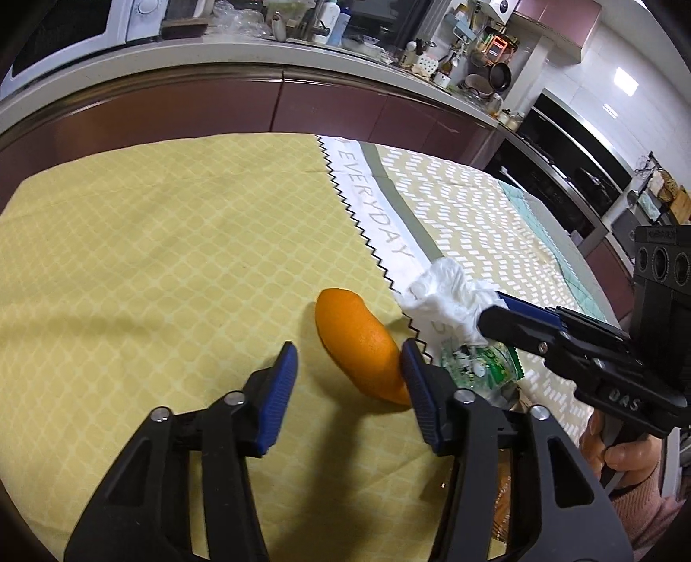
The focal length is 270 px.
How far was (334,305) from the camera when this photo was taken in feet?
0.436

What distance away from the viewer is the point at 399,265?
0.192 metres

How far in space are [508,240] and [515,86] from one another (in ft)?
6.446

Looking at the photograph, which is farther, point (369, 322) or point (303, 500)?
point (369, 322)

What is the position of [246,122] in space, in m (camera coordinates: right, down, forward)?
(-0.211, -0.318, 0.444)

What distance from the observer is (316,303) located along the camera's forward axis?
0.467 feet

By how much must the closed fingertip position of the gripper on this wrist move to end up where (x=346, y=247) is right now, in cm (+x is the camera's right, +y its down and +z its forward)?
(-0.2, -5.7, 5.2)

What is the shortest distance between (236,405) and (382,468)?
7.8 cm

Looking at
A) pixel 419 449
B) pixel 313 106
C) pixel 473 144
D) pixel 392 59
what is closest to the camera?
pixel 419 449

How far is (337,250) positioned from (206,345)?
0.103 meters

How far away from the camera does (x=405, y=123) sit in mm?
773

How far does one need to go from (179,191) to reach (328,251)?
0.119m

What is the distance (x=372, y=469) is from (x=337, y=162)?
24.7 centimetres

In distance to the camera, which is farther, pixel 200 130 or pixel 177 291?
pixel 200 130

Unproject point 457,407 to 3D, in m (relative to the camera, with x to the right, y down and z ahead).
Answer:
(0.033, 0.039, 0.071)

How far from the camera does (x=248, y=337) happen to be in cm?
12.0

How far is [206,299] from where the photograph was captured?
12.2 cm

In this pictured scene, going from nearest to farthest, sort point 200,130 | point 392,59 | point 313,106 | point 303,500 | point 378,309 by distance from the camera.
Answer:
point 303,500 → point 378,309 → point 200,130 → point 313,106 → point 392,59

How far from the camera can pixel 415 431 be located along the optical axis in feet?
0.391

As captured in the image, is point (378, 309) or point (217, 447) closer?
point (217, 447)

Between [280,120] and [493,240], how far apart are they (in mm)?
489

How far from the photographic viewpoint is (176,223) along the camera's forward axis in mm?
140

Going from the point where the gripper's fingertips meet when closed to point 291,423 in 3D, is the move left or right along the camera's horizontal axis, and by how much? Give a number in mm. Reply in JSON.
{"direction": "left", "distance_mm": 25}

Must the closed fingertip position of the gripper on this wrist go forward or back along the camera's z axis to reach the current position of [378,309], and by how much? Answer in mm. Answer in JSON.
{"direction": "forward", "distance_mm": 29}

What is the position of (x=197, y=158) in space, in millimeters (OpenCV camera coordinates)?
(-127, -101, 179)

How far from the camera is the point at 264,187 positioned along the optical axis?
18.8 centimetres

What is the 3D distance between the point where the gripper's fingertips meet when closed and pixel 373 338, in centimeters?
1.6
